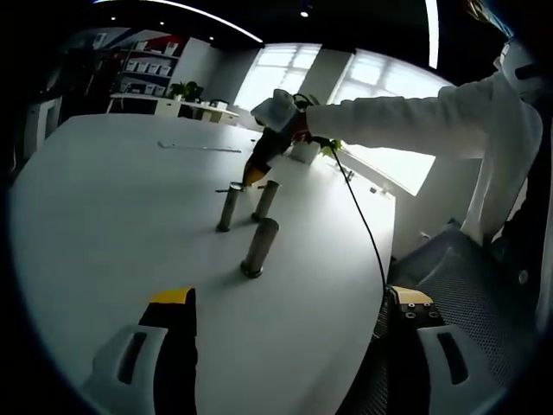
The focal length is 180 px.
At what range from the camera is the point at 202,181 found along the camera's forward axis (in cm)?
31.8

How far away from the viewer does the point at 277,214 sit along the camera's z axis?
1.086ft

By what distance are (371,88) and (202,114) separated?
308.8 centimetres

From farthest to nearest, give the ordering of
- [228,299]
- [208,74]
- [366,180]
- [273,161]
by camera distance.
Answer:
1. [208,74]
2. [366,180]
3. [273,161]
4. [228,299]

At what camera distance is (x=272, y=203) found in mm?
363

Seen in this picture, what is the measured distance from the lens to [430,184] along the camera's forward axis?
181.1cm

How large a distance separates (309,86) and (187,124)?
256.9 centimetres

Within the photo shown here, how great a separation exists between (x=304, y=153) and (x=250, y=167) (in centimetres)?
59.3

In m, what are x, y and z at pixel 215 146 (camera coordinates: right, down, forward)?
(-0.241, -0.217, 0.552)

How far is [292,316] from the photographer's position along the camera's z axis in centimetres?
16.3

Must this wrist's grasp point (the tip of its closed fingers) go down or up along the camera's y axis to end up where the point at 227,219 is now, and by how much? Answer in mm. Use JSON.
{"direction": "up", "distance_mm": 49}

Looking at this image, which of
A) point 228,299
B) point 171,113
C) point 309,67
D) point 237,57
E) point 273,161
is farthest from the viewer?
point 237,57

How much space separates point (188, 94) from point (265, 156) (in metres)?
3.592

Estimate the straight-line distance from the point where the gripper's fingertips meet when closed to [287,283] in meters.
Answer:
0.088

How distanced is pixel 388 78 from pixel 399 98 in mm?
2704

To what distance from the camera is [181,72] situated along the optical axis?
318.3 centimetres

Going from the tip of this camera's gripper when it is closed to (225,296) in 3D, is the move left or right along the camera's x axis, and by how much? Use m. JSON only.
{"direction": "left", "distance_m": 0.062}

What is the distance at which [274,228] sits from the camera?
0.168 m

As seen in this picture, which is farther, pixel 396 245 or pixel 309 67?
pixel 309 67

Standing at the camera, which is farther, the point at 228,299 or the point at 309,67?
the point at 309,67

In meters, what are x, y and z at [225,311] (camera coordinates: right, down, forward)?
(-0.055, 0.088, 0.138)

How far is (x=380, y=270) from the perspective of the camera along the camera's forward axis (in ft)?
1.017

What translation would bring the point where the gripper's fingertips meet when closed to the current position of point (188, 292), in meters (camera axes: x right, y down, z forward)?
(-0.063, -0.010, -0.024)

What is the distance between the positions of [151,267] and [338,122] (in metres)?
0.345

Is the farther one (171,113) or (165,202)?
(171,113)

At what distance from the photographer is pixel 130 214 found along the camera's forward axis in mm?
167

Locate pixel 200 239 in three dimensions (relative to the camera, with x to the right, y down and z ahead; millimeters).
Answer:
(-104, 33, 198)
